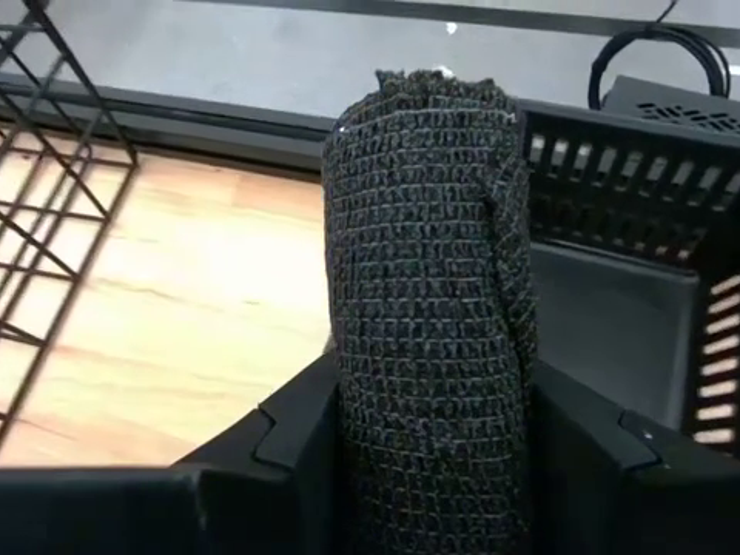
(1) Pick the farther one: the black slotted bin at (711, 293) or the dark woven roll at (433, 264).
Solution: The black slotted bin
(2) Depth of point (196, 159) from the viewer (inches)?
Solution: 8.8 inches
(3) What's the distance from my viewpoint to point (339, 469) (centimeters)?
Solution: 8.4 centimeters
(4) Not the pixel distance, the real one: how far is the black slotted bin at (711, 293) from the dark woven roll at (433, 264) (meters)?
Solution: 0.144 meters
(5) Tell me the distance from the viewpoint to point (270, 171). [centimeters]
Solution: 21.5 centimeters
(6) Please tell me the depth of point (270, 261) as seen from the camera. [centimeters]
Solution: 19.9 centimeters
